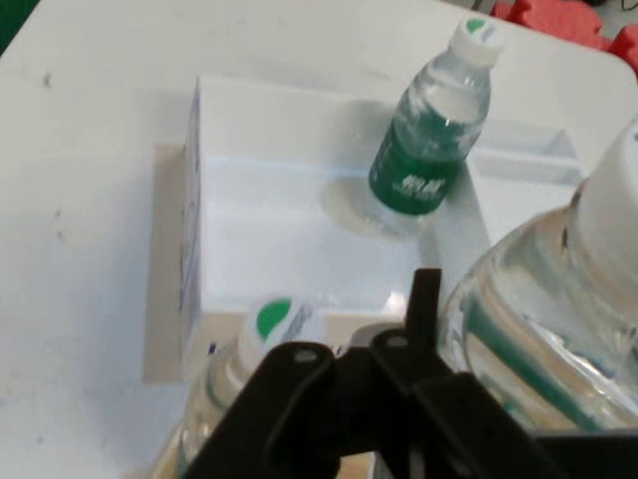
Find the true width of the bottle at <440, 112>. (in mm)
around 59 mm
